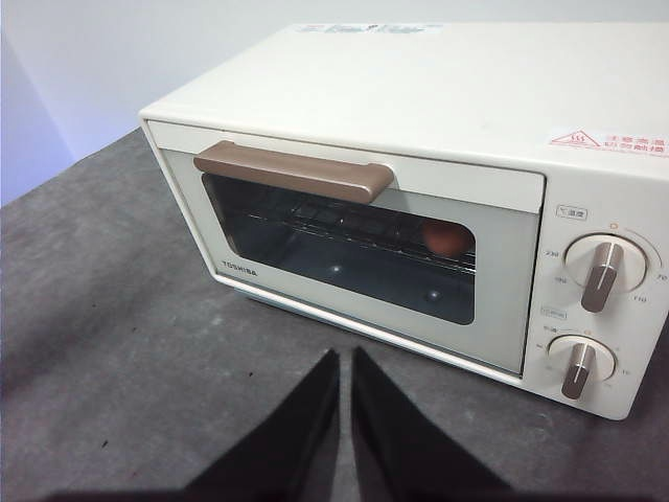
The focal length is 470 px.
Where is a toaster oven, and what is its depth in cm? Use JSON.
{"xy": [444, 192], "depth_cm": 25.7}
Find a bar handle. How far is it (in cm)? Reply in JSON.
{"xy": [349, 182], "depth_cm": 25.5}
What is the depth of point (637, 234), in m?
0.216
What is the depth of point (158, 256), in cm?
56.0
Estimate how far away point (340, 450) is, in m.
0.341
